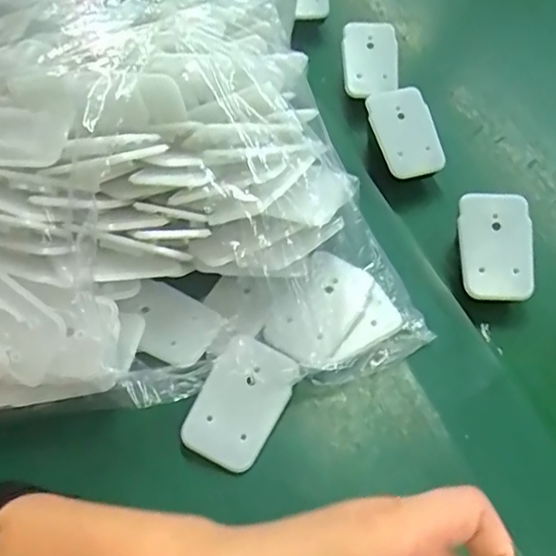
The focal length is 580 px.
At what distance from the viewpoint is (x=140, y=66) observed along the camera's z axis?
301mm

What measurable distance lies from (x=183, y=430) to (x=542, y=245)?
10.35 inches

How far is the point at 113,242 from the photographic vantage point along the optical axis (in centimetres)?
31.6

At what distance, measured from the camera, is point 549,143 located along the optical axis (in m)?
0.446

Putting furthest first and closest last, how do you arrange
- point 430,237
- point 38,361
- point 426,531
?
point 430,237 → point 38,361 → point 426,531

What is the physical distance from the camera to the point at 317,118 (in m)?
0.363

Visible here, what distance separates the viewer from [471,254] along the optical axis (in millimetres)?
356

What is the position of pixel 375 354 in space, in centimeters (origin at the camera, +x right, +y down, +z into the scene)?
(5.7, 4.4, 33.7)

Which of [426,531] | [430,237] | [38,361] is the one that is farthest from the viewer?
[430,237]

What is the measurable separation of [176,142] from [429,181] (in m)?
0.186

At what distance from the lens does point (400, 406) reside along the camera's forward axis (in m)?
0.325

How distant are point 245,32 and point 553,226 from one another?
243mm

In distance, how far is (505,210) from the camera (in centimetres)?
36.0

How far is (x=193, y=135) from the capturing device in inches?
13.11

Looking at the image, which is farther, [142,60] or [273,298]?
[273,298]

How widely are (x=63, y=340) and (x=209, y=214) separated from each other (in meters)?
0.101

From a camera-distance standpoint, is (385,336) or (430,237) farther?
(430,237)

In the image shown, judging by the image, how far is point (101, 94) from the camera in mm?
289

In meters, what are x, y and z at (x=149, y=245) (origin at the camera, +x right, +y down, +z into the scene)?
(-0.070, -0.017, 0.314)

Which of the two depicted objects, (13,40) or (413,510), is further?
(13,40)

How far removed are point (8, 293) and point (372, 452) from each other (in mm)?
209

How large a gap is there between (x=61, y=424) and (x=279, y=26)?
28.4cm

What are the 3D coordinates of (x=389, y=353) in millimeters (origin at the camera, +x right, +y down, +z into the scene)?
(65, 44, 338)
